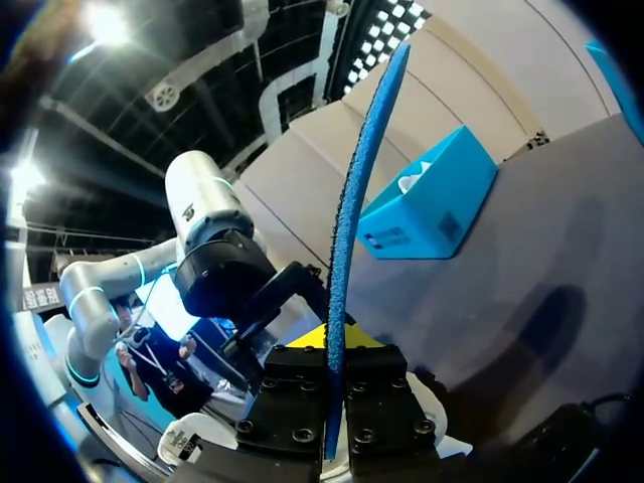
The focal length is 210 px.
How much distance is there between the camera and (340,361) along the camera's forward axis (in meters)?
0.075

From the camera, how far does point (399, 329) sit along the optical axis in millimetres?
304

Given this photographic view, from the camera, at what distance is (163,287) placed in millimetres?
1336

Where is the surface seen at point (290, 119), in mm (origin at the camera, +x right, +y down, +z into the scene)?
(-1299, -3610, 5085)

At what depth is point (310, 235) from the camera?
1892 mm

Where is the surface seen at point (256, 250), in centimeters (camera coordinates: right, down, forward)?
(-8.1, 0.3, 20.2)

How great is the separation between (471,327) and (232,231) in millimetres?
274

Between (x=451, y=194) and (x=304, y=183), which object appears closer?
(x=451, y=194)

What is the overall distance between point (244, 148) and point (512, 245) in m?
6.287

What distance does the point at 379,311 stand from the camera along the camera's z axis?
40.0 cm

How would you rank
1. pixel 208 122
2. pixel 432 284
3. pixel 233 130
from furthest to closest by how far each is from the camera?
pixel 233 130
pixel 208 122
pixel 432 284

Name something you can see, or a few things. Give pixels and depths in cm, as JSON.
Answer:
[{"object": "insole", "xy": [362, 171], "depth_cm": 7.0}]

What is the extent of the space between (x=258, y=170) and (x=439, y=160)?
181.2cm

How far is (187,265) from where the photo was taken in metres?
0.125

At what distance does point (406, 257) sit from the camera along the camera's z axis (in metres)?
0.480

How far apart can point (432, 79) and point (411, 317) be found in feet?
8.149

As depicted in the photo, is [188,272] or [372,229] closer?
[188,272]

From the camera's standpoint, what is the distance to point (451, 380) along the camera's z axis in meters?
0.159
